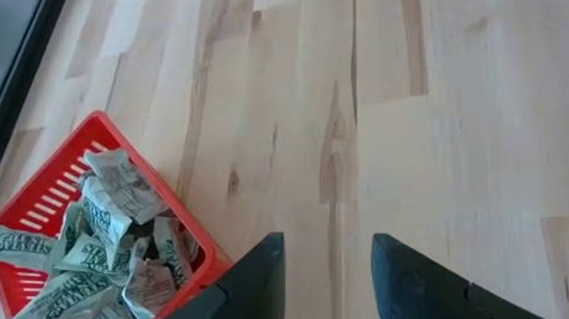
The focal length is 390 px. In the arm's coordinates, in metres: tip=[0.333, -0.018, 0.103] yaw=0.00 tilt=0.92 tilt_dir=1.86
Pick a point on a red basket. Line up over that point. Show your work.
Red basket: at (33, 212)
Spot straight below the gripper: (385, 315)
Error right in the picture: about -0.220 m
Error up in the picture: about 0.072 m
Picture right, in the arm's axes = (cos(yaw), sin(yaw)) = (cos(0.00), sin(0.00)) = (1.000, 0.000)
Picture up, in the arm's axes = (-sin(yaw), cos(yaw)) = (0.000, 1.000)
Move = error right * picture right + error up * picture up = -0.220 * (1.000, 0.000) + 0.072 * (0.000, 1.000) = (-0.220, 0.072) m
Target = tip + move = (0.333, -0.018) + (-0.220, 0.072) = (0.113, 0.054) m
Length of the move = sqrt((-0.220)^2 + 0.072^2) = 0.231 m
Already lined up (within 0.02 m)? 0.231 >= 0.02, so no
